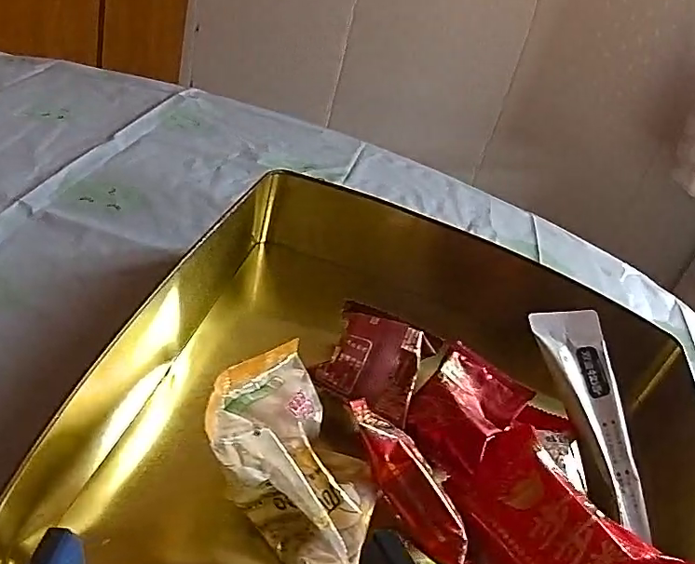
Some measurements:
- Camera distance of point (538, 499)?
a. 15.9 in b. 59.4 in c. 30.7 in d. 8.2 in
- d. 8.2 in
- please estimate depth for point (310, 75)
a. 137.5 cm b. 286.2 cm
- a. 137.5 cm
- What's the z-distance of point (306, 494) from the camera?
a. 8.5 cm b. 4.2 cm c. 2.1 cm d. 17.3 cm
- d. 17.3 cm
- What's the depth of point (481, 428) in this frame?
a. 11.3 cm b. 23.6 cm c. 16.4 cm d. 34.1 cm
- b. 23.6 cm
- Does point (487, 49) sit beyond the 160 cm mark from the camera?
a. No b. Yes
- a. No
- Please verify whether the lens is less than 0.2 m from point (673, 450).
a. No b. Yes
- a. No
